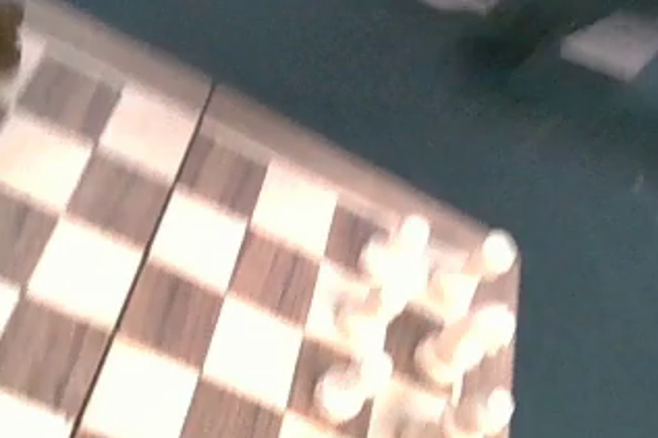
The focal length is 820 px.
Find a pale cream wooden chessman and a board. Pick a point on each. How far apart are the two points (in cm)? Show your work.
Pale cream wooden chessman: pixel (474, 337), depth ≈ 26.3 cm
Board: pixel (113, 279), depth ≈ 25.0 cm
Difference in the image plane ≈ 11.6 cm
Depth difference = 26.3 − 25.0 = 1.3 cm
Straight-line distance = √(difference in the image plane² + depth difference²) = √(11.6² + 1.3²) = 11.7 cm
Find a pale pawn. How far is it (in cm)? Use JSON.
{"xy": [349, 387], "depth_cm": 25.0}
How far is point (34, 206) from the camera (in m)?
0.251
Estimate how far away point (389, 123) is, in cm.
38.0
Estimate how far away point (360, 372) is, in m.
0.244
